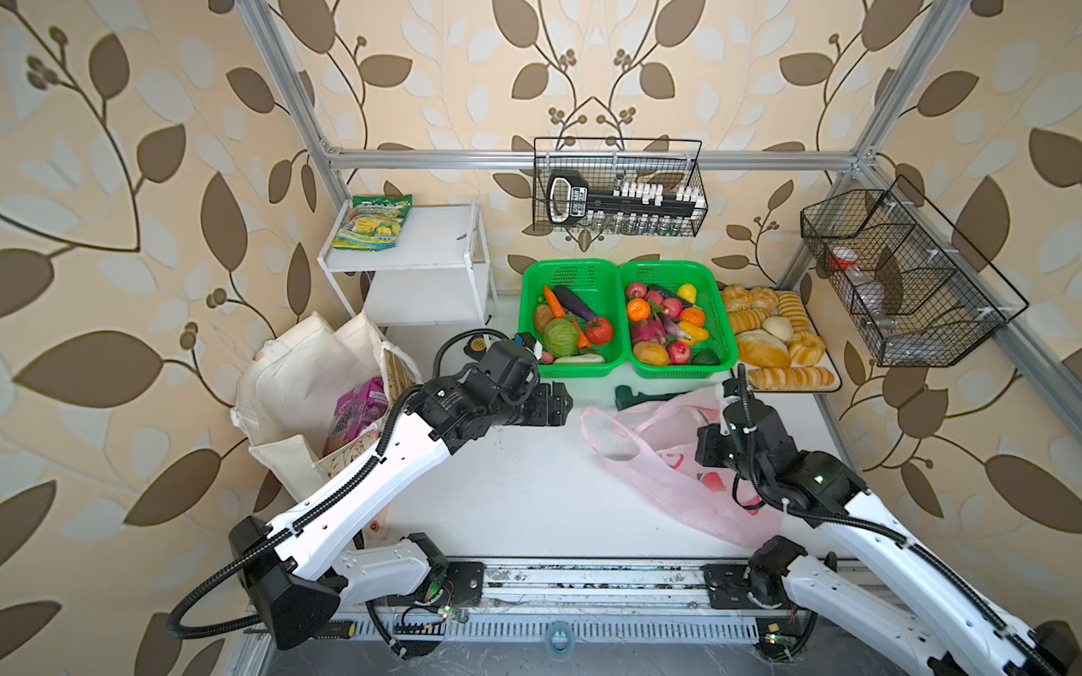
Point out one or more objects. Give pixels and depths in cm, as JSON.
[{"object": "red tomato", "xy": [598, 332], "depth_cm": 104.3}, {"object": "magenta snack bag", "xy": [351, 414], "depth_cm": 84.1}, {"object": "yellow-green snack packet", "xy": [372, 224], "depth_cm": 85.5}, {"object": "white-green cucumber", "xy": [586, 359], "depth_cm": 102.3}, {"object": "white two-tier shelf", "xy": [438, 270], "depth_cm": 82.5}, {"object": "red-capped bottle", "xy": [842, 258], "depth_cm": 82.2}]
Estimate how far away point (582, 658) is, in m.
0.69
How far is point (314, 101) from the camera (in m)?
0.86
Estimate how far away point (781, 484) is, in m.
0.52
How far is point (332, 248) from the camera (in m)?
0.84
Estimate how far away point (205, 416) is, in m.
0.65
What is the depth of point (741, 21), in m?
0.75
